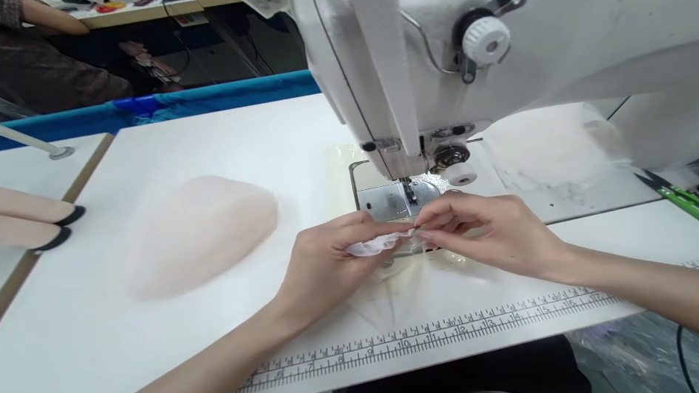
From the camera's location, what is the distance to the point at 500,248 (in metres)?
0.14

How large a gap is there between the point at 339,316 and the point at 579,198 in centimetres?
30.2

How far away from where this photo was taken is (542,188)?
222 millimetres

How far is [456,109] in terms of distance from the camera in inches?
4.64

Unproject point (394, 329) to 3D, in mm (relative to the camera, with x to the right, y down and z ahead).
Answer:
(38, 157, 198)

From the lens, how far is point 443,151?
148 mm

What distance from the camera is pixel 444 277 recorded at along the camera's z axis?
20.6 centimetres

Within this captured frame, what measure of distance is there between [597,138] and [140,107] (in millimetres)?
815

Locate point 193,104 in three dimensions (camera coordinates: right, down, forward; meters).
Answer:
(-0.311, -0.254, 0.648)

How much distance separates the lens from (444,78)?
104 mm

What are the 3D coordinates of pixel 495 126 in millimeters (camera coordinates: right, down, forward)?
(198, -131, 292)

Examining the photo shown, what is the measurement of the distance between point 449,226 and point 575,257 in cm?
10.0

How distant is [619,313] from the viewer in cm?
13.4

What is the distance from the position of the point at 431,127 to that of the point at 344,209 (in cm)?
18.9

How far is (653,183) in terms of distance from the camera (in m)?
0.18

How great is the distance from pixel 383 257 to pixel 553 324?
0.17 m

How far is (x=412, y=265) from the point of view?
0.22m
